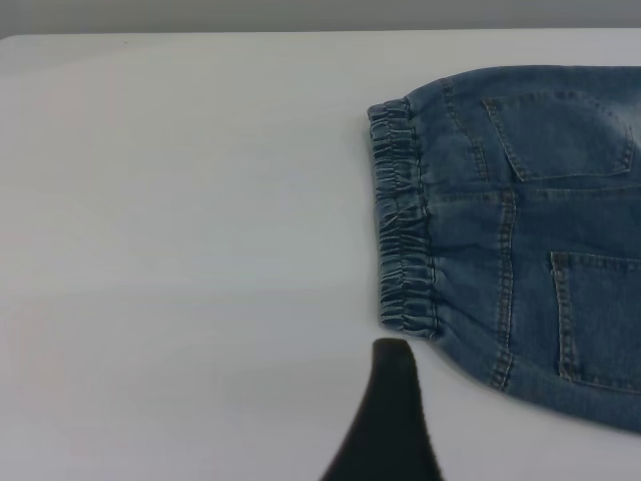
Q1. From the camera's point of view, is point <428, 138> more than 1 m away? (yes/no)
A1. no

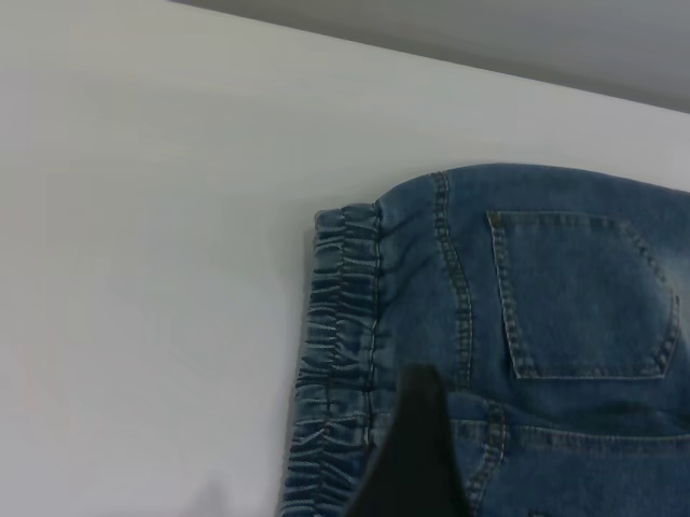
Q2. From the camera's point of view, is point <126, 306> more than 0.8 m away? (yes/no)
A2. no

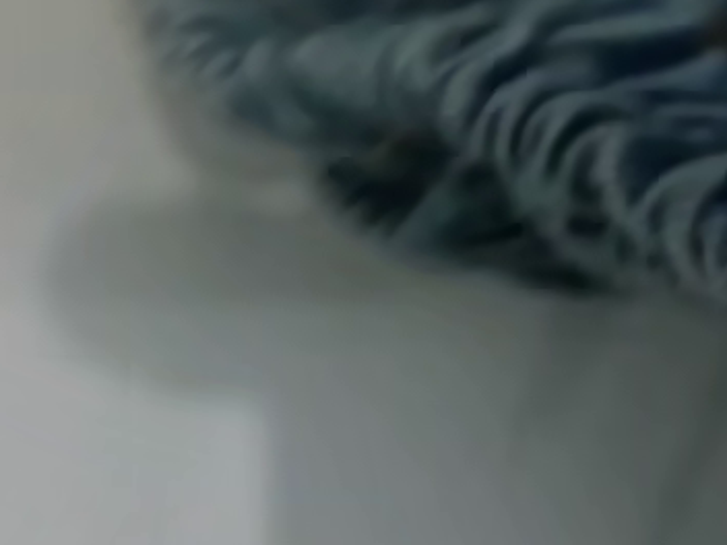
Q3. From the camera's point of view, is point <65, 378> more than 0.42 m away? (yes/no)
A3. no

